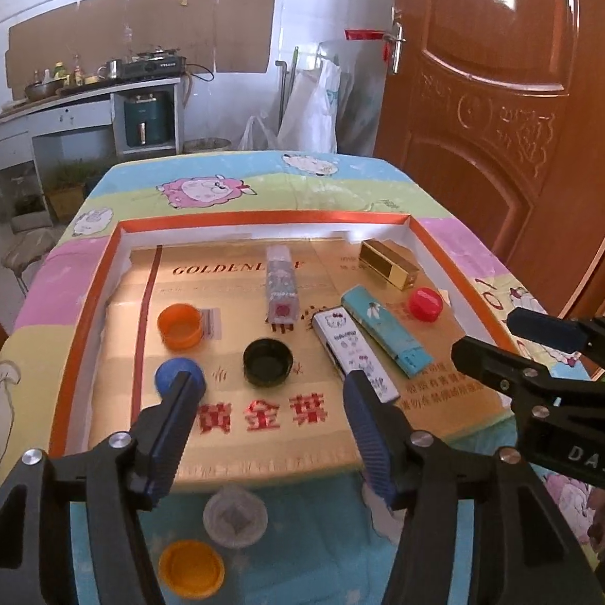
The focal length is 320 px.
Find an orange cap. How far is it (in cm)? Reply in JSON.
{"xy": [179, 320], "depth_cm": 20.2}
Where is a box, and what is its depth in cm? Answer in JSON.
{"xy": [348, 350], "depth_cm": 19.5}
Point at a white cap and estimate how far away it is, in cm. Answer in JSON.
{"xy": [234, 517], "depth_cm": 12.7}
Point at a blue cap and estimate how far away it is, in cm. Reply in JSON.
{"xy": [166, 368], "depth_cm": 17.4}
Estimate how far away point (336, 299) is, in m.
0.242
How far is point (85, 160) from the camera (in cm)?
155.6
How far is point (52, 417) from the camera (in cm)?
12.4
